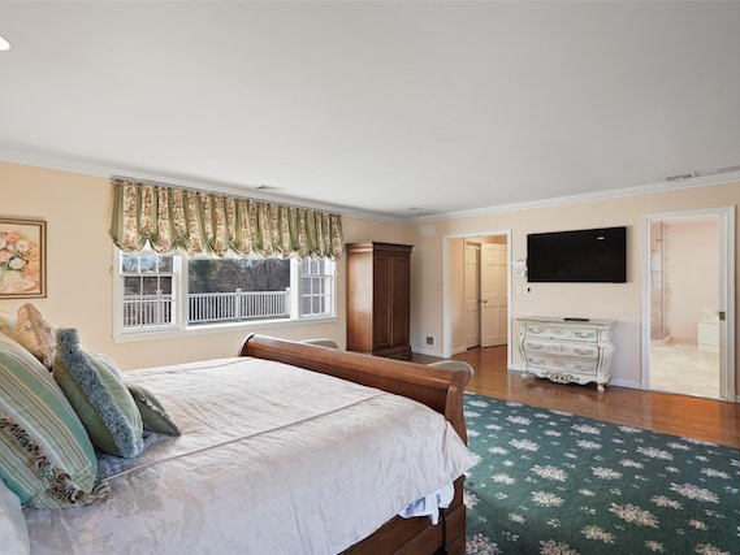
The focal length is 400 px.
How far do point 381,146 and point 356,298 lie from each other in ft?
10.5

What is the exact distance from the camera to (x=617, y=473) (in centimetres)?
269

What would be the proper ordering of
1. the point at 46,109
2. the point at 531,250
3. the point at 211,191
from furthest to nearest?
the point at 531,250 > the point at 211,191 > the point at 46,109

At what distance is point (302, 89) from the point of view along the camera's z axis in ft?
7.77

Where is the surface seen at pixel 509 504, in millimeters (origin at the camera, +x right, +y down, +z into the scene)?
(820, 1340, 2335)

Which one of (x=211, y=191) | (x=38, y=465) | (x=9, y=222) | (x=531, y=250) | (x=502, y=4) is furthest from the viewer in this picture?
(x=531, y=250)

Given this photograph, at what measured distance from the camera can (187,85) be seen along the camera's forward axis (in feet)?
7.64

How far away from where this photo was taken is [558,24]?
5.84 ft

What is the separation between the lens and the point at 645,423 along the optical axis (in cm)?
364

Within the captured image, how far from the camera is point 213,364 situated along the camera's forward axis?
288 centimetres

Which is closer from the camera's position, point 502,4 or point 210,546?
point 210,546

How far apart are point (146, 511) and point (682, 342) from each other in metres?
10.1

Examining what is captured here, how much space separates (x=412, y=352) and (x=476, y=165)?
4084 mm

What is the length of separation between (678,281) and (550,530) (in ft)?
27.4

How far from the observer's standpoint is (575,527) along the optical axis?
212 cm

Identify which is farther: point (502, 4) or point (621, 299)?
point (621, 299)

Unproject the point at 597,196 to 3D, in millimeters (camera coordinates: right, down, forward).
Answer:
(2935, -1039, 5104)

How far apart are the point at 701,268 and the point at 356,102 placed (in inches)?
341

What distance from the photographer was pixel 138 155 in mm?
3590

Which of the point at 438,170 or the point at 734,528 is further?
the point at 438,170

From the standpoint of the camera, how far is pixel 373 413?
1.74m

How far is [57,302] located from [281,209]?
2633 millimetres

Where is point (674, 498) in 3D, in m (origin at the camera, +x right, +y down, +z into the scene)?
(1.84, 1.33, 2.38)
